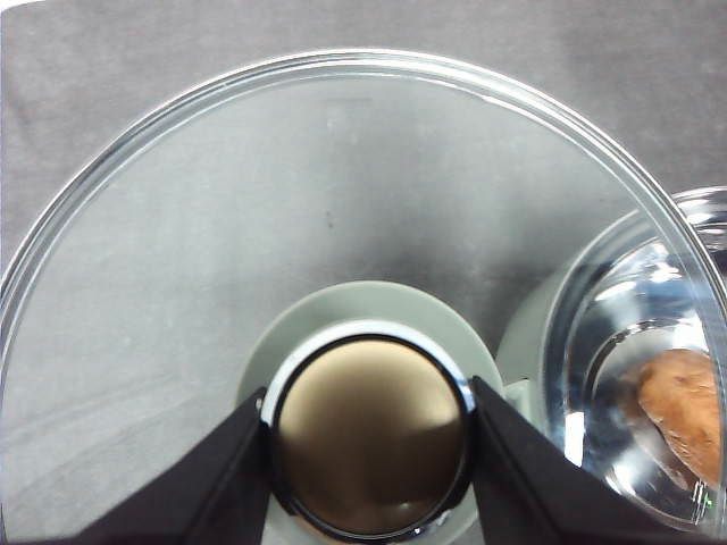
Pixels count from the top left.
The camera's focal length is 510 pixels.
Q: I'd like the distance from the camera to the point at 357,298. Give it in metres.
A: Around 0.120 metres
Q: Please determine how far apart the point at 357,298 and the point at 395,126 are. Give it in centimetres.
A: Around 38.9 centimetres
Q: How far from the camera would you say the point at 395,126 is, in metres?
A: Around 0.482 metres
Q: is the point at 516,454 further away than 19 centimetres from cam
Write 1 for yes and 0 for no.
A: 0
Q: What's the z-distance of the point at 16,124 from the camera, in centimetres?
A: Around 50.5 centimetres
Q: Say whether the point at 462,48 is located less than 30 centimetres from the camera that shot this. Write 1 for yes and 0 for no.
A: 0
